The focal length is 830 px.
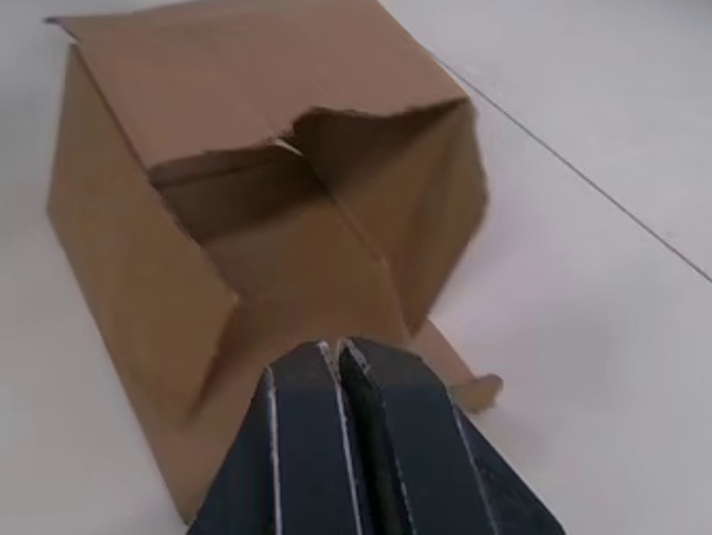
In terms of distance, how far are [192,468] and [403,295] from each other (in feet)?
0.305

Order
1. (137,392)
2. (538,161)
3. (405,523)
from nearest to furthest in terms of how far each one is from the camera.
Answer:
1. (405,523)
2. (137,392)
3. (538,161)

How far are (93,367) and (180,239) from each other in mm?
62

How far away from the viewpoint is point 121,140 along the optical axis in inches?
8.51

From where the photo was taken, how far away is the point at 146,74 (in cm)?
23.0

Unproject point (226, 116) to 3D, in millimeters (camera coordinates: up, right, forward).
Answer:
(40, -35, 222)

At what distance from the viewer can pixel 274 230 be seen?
0.929 ft

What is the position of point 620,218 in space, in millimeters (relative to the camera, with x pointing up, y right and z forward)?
(18, 100, 331)

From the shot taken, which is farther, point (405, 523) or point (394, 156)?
point (394, 156)

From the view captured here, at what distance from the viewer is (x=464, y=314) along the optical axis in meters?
0.280

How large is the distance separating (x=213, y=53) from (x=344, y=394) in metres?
0.187

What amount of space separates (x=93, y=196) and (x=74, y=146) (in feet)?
0.066

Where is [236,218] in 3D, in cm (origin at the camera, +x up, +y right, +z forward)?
(1.7, -4.1, 28.4)

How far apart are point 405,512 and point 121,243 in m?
0.179

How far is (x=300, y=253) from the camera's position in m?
0.278

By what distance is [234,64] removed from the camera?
241mm

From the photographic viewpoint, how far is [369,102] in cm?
23.8

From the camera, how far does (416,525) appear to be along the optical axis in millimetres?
62

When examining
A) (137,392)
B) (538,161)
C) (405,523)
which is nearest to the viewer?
(405,523)

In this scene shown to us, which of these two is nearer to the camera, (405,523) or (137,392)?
(405,523)

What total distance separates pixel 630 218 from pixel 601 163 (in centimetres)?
3.3

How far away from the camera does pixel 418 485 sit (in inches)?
2.57
